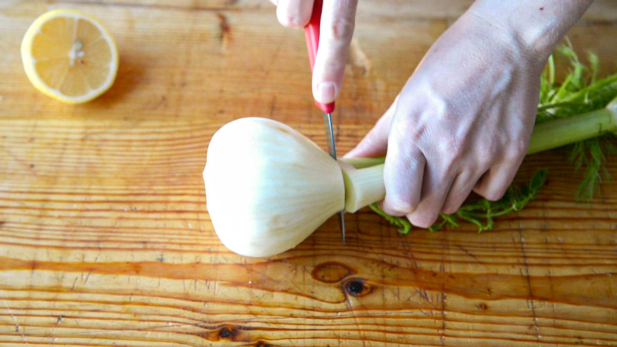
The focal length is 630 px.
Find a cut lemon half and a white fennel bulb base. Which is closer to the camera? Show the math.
Cut lemon half: at (69, 55), depth ≈ 43.8 cm
White fennel bulb base: at (268, 186), depth ≈ 34.3 cm
Comparison: 34.3 < 43.8
Closer to the camera: white fennel bulb base
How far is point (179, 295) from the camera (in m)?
0.373
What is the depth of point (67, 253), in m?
0.386
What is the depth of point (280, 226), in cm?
35.2
